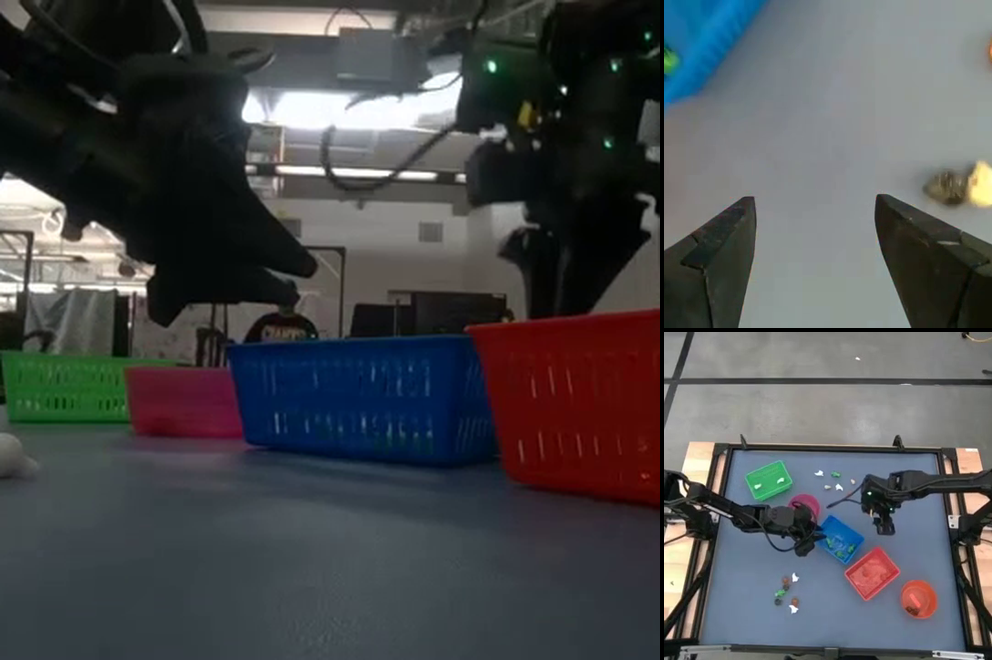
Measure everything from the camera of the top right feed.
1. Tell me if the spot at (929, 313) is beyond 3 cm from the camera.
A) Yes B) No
A
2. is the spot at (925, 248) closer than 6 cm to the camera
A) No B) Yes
A
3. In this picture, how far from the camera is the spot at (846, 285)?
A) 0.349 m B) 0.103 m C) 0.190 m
C
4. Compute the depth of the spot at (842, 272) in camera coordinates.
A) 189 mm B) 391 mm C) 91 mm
A
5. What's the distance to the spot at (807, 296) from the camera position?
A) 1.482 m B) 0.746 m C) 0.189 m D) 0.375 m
C
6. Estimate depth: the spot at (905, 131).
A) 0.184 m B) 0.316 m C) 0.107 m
A
